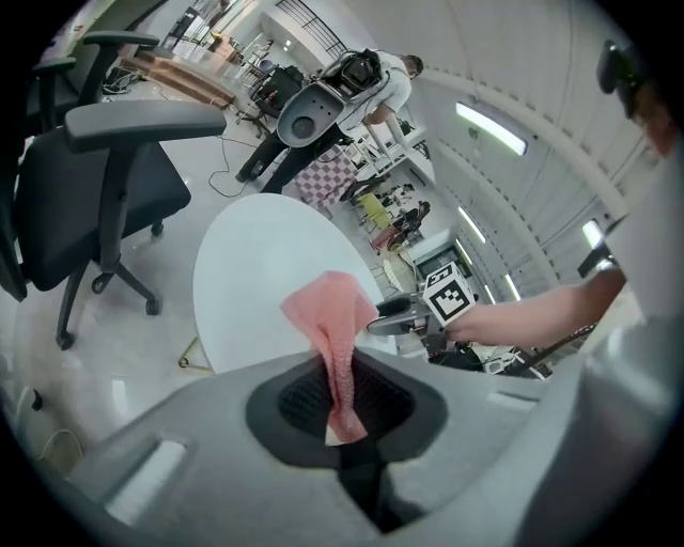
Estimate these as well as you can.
Operator: What's the range from the camera to the surface at <224, 184>?
Robot: 44 inches
Operator: What's the range from the camera to the surface at <306, 272>?
Robot: 11 inches
Operator: What's the range from the camera to the surface at <258, 294>?
Robot: 7 inches
Operator: What's the range from the camera to the surface at <213, 234>?
Robot: 6 inches
Operator: What's the range from the camera to the surface at <330, 202>?
Robot: 72 inches
Operator: What's the range from the camera to the surface at <197, 308>?
Robot: 5 inches
Operator: Give me the range from the camera to the surface at <288, 352>.
Robot: 7 inches
Operator: From the surface at <224, 184>, how far is the surface at <213, 234>?
Robot: 58 inches
